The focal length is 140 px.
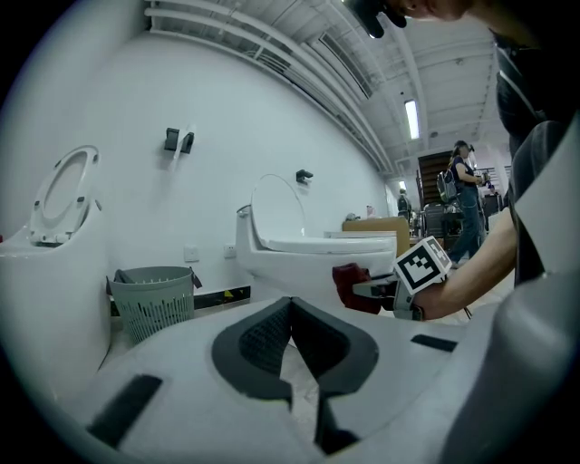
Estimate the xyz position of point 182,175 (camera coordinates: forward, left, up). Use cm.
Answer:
(70.2, 67.4, 35.1)

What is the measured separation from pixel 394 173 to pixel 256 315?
5.775 metres

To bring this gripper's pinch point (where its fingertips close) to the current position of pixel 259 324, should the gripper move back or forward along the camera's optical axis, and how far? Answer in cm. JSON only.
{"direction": "back", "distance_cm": 3.9}

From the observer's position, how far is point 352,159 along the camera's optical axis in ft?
7.903

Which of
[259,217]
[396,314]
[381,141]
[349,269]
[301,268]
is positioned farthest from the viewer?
[381,141]

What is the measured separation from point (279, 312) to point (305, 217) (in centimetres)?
133.9

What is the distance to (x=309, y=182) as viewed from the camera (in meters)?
1.369

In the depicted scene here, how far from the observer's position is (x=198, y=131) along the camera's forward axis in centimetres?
74.3

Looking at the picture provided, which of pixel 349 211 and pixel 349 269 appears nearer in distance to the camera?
pixel 349 269

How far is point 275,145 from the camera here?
1.185m

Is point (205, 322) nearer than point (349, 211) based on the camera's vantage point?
Yes

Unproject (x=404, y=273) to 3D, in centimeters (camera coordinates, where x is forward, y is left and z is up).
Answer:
(17.5, -18.3, -6.7)

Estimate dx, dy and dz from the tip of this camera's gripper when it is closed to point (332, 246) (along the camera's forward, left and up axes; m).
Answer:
(0.228, -0.100, 0.012)

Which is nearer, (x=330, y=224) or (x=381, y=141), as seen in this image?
(x=330, y=224)

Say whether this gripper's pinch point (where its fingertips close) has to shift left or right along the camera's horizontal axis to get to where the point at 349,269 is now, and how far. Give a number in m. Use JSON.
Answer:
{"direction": "right", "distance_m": 0.131}

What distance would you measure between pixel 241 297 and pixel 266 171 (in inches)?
40.36

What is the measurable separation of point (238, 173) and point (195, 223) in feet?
1.570

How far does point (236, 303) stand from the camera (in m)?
0.846

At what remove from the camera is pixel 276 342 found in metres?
0.083

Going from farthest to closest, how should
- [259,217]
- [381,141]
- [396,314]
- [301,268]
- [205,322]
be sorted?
[381,141]
[259,217]
[301,268]
[396,314]
[205,322]

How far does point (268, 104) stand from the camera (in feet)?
3.784

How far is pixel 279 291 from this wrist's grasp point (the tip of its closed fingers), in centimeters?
47.4

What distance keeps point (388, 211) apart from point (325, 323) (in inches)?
218.46

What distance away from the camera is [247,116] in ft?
3.280

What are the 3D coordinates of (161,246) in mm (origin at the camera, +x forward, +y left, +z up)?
(617, 733, -93)

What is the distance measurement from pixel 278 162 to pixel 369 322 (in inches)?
52.91

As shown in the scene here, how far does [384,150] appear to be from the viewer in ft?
8.938
